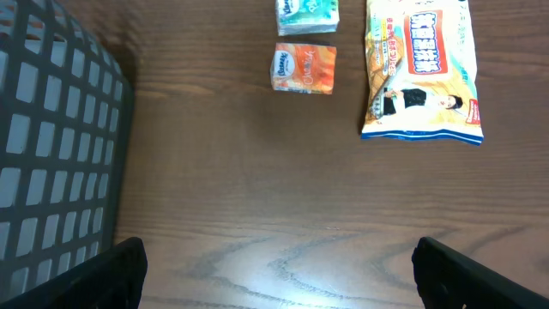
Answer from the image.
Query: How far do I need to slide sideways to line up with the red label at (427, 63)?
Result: I'd say 6.7 in to the right.
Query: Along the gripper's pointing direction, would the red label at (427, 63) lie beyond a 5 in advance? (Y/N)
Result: Y
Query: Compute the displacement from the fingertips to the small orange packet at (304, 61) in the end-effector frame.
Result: I'd say 1.3 in to the right, 1.1 in up and 10.7 in forward.
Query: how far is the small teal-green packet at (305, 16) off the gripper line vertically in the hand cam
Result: Go 2.9 in up.
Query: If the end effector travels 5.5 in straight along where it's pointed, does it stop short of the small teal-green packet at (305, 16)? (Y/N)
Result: Y
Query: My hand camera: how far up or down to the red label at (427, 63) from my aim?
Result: Jog 1.1 in up.
